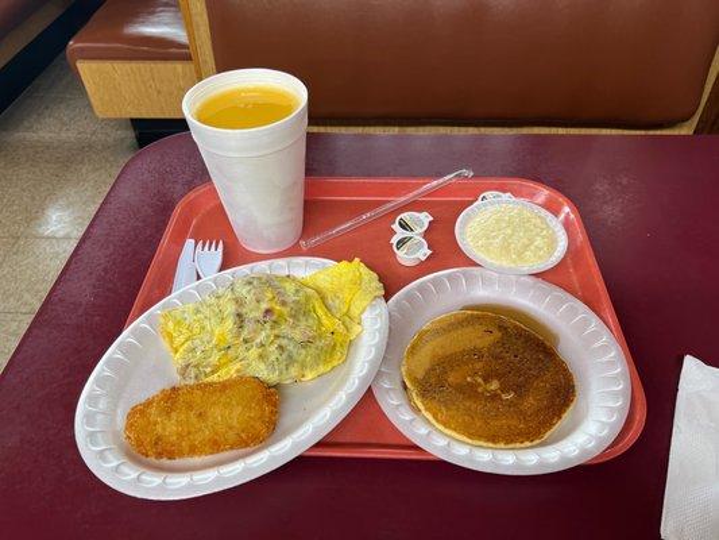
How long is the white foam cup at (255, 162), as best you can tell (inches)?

6.7 inches

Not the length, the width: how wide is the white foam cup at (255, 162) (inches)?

3.5 inches

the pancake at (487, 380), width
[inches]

5.7 inches

